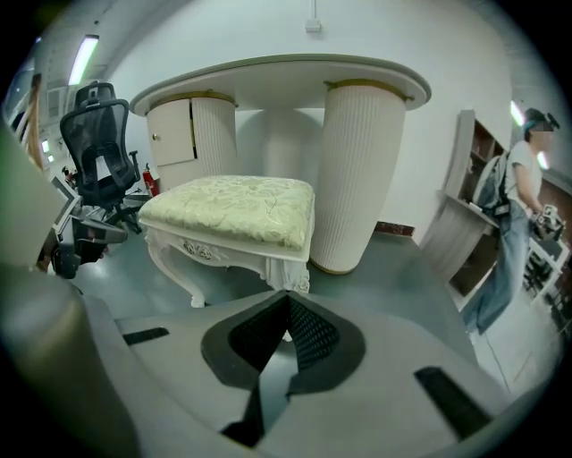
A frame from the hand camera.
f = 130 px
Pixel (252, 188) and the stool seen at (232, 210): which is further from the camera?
I'd go with pixel (252, 188).
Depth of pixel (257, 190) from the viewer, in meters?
Roughly 0.24 m.
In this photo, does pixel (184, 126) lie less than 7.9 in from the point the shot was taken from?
No
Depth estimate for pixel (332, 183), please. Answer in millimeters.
Pixel (332, 183) sits about 437 mm away.
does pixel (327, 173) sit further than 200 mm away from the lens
Yes
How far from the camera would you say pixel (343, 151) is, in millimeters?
It's roughly 362 mm from the lens.
